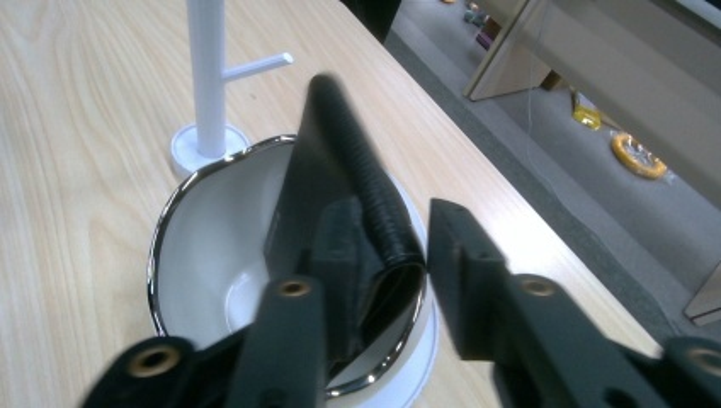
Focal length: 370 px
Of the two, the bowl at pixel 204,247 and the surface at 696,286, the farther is the surface at 696,286.
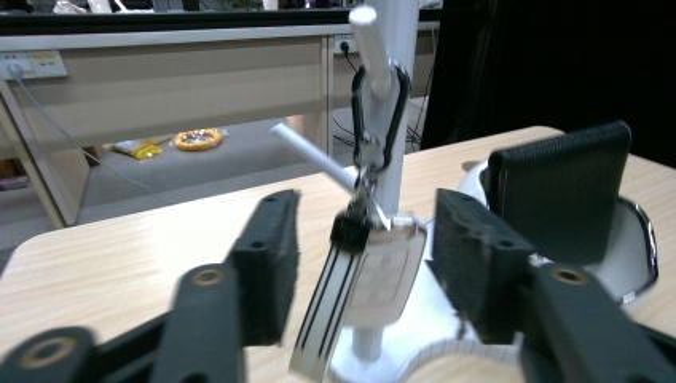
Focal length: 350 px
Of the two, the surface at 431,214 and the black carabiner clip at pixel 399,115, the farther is the surface at 431,214.
